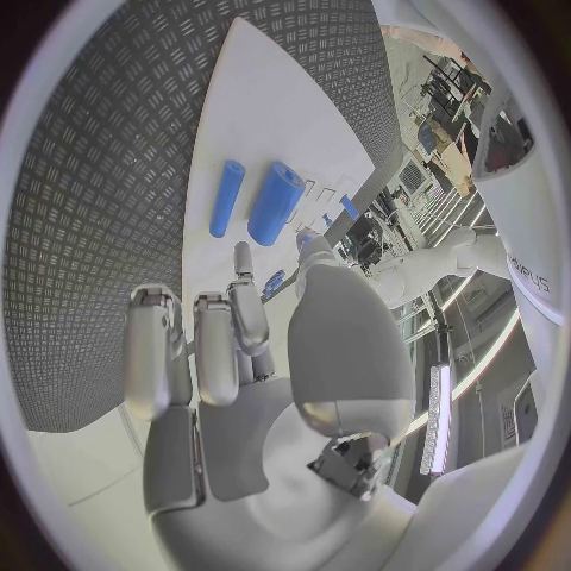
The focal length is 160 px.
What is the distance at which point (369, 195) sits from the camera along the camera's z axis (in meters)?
0.473

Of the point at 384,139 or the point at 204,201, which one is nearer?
the point at 204,201

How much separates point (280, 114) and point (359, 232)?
1.904 meters

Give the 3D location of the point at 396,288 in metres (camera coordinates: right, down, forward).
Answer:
(0.321, 0.009, 0.375)

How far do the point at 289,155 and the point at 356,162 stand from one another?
0.162 metres

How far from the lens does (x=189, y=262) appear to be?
0.500 ft

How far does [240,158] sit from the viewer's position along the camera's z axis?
0.106m

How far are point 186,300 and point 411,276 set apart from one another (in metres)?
0.524

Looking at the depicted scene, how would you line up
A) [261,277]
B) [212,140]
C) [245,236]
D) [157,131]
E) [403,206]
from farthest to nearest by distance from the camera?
[403,206] → [261,277] → [245,236] → [212,140] → [157,131]

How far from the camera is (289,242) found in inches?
11.57

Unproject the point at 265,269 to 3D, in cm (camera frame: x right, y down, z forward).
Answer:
(-2.9, -2.4, 32.2)

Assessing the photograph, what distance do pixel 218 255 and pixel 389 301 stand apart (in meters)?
0.433

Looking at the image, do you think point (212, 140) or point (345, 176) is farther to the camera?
point (345, 176)

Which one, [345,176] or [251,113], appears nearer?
[251,113]

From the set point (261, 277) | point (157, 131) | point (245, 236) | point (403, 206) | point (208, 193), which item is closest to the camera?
point (157, 131)

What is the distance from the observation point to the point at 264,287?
0.405 meters

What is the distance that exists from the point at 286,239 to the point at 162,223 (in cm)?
20.1

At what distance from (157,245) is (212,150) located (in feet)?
0.250

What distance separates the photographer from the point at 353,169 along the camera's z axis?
237mm

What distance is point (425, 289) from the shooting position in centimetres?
34.8

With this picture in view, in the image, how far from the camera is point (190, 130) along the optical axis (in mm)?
69

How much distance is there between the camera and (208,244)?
154mm

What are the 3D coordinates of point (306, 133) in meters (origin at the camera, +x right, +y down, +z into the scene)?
(0.024, -0.113, 0.124)
